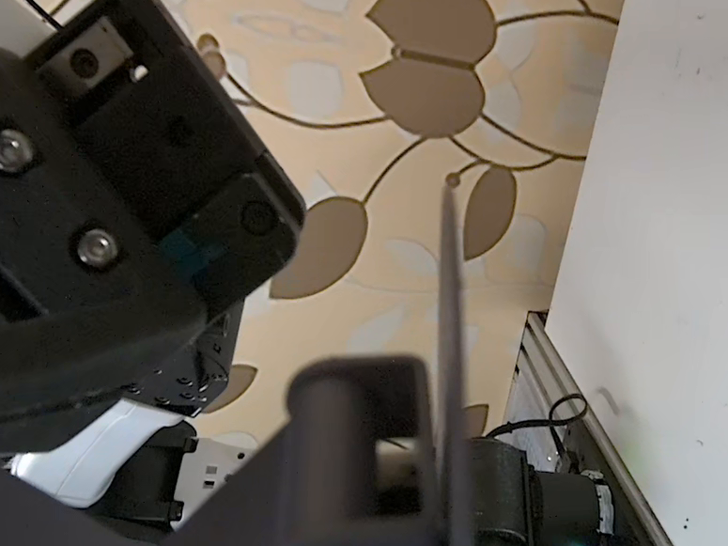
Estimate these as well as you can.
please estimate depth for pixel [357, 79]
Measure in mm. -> approximately 706 millimeters
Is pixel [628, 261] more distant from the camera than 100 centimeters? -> no
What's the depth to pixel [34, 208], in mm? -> approximately 142 millimeters
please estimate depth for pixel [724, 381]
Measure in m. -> approximately 0.363 meters
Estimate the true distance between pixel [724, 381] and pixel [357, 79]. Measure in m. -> approximately 0.483 meters
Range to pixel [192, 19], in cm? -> approximately 69.2 centimeters
